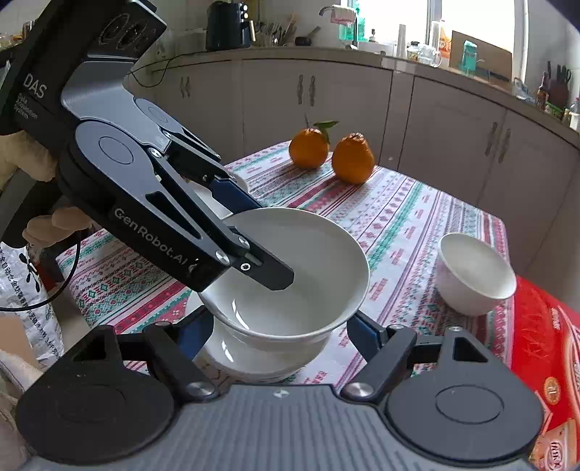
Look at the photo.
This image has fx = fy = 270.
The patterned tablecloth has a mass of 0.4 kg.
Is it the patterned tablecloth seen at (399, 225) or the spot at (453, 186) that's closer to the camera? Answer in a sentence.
From the camera's viewpoint, the closer of the patterned tablecloth seen at (399, 225) and the spot at (453, 186) is the patterned tablecloth seen at (399, 225).

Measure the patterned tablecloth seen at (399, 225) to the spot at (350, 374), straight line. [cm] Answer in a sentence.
In the real scene, the patterned tablecloth seen at (399, 225) and the spot at (350, 374) are separated by 26.3 cm, point to point.

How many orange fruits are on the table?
There are two orange fruits on the table.

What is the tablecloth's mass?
It is 0.4 kg.

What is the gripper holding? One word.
Bowl

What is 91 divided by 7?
91 divided by 7 is 13.

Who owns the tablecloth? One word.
Unknown

